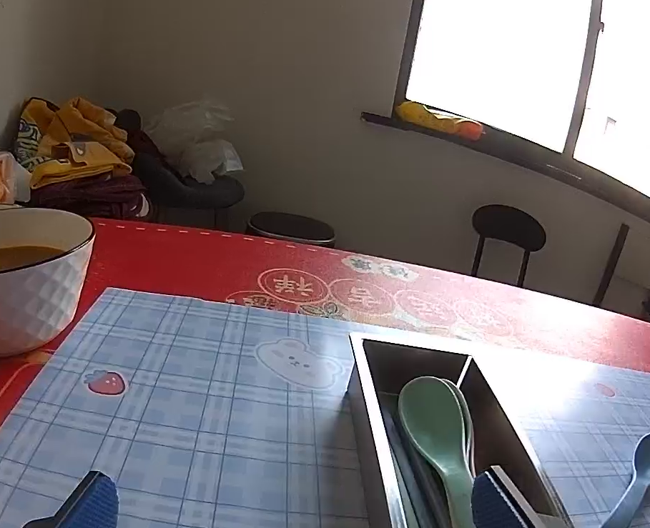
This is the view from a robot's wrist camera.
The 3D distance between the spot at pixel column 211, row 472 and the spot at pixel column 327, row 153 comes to 1.120 m.
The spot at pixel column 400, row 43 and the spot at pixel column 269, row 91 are 0.398 m apart.
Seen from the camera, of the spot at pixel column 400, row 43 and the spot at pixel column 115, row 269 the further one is the spot at pixel column 400, row 43.
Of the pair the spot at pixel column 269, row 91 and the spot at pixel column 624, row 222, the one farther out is the spot at pixel column 624, row 222.
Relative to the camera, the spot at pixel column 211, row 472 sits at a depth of 0.199 m.
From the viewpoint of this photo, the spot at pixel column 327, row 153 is 1.234 m away.
